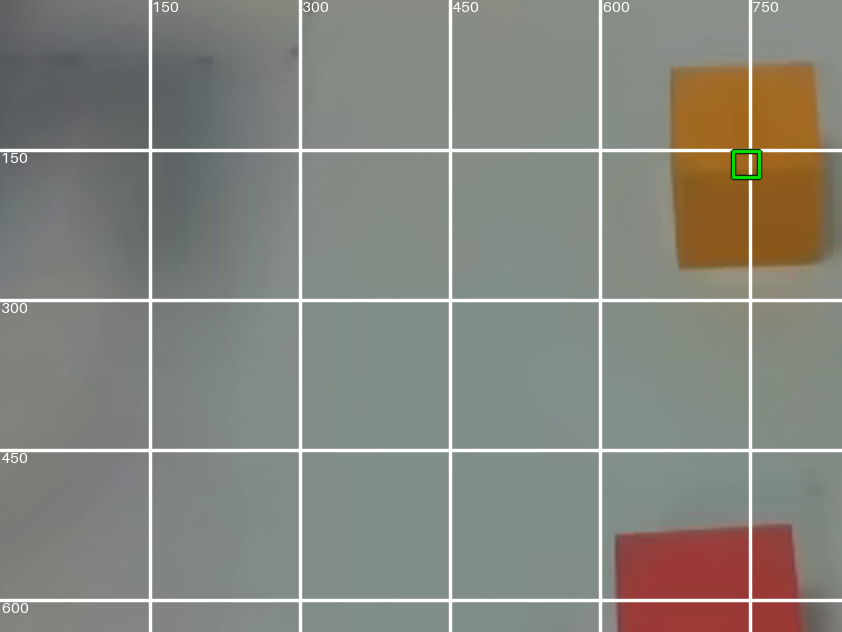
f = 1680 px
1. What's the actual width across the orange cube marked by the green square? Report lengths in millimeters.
Close to 39 millimeters.
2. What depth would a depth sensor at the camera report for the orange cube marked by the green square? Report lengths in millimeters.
Its depth is about 428 millimeters.
